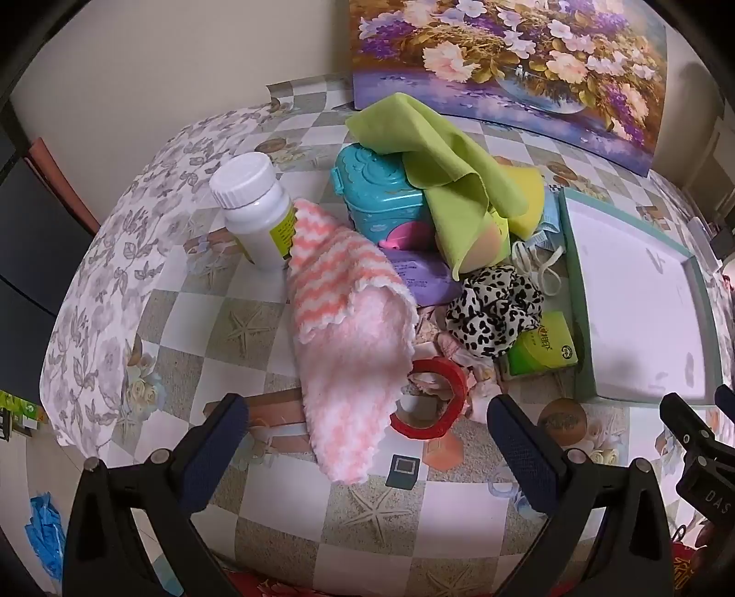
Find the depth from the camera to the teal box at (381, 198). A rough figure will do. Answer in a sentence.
It's roughly 17 centimeters from the lens.

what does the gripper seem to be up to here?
It looks like it's about to pick or sort items from the clutter, though it isn't holding anything yet.

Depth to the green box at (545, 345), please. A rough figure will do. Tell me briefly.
Looks like 18 centimeters.

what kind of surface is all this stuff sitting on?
It's a table covered with a checked cloth printed with starfish and shells.

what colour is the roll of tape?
red

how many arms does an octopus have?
An octopus has eight arms.

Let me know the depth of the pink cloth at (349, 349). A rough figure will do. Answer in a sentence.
It's about 18 centimeters away.

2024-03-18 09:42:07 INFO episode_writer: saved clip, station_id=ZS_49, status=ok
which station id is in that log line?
The station id is ZS_49.

